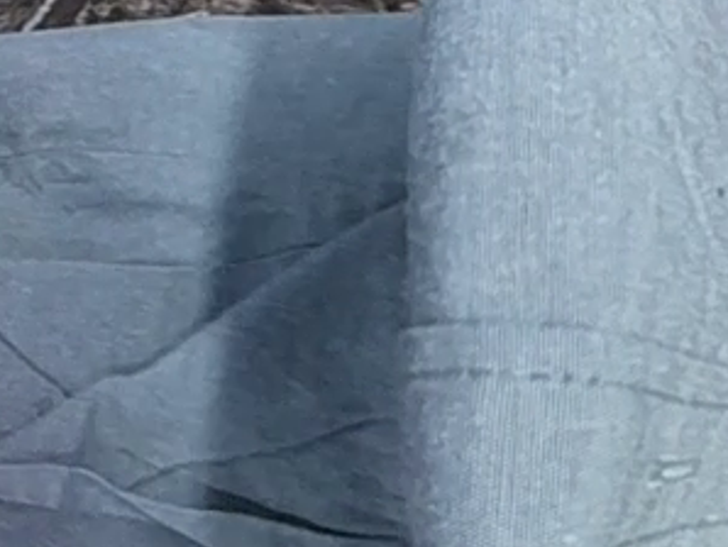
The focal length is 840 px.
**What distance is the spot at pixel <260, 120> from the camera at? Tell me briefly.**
25.7 cm or so.

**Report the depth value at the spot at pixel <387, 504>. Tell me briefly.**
Maybe 22.3 cm.

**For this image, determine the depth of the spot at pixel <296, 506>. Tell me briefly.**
22.9 cm, roughly.

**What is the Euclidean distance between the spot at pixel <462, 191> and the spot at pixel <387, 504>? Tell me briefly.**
About 14.2 cm apart.

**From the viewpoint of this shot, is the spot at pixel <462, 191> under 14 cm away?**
Yes.

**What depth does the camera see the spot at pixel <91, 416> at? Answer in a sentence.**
The camera is 24.7 cm from the spot at pixel <91, 416>.

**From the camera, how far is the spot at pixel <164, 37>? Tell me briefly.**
Approximately 27.2 cm.

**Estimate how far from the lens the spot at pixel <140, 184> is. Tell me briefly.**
Depth: 26.1 cm.

